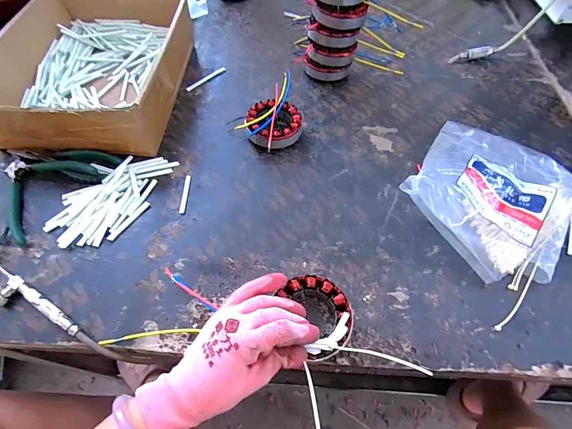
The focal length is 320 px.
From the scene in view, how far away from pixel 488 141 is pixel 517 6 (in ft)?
1.564

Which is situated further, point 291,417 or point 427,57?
point 291,417

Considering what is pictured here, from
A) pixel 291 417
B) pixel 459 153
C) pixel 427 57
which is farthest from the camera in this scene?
pixel 291 417

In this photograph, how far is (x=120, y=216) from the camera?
1.358 ft

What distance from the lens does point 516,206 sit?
42.7 cm

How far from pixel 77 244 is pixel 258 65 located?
1.429 ft

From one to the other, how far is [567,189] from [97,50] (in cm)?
80.1

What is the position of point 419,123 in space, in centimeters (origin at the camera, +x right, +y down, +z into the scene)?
(22.3, -15.2, 54.0)

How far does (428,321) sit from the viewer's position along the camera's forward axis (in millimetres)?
361

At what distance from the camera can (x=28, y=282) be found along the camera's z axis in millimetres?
361

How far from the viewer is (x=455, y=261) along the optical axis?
1.317 feet

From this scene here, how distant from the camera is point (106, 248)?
395 mm

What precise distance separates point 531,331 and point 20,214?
0.629 meters

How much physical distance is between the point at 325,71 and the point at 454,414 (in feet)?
2.324

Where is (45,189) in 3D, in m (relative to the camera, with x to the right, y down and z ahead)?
(-0.324, -0.033, 0.434)

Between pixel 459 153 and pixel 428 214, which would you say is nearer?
pixel 428 214

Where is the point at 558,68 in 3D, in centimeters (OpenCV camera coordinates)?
(52.8, -28.3, 62.5)

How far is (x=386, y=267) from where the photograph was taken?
0.396 meters

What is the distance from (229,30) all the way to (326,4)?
0.268 metres

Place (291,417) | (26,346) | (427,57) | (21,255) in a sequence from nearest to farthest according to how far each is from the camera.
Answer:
(26,346) < (21,255) < (427,57) < (291,417)

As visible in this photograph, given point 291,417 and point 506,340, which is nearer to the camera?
point 506,340

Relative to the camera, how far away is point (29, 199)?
0.429 m

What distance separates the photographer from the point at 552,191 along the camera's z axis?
0.438 metres
